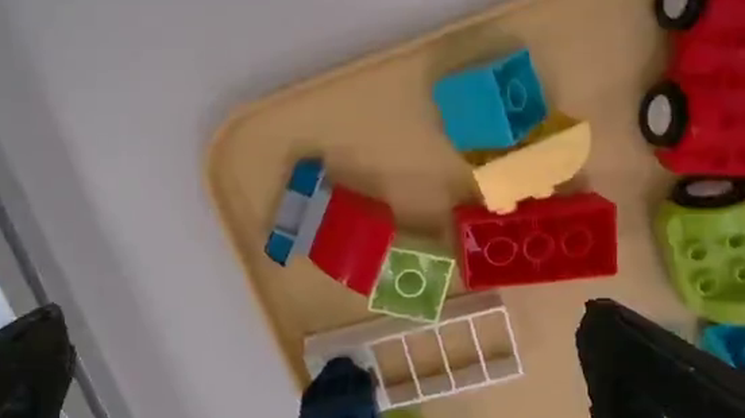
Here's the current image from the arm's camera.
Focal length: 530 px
the red block at (560, 236) along-axis offset from the gripper tips	12 centimeters
the curved pale yellow block at (548, 158) lateral side vs the fingertips	right
remaining gripper advance to the tan tray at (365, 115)	15 centimeters
range to the curved pale yellow block at (548, 158)	21 centimeters
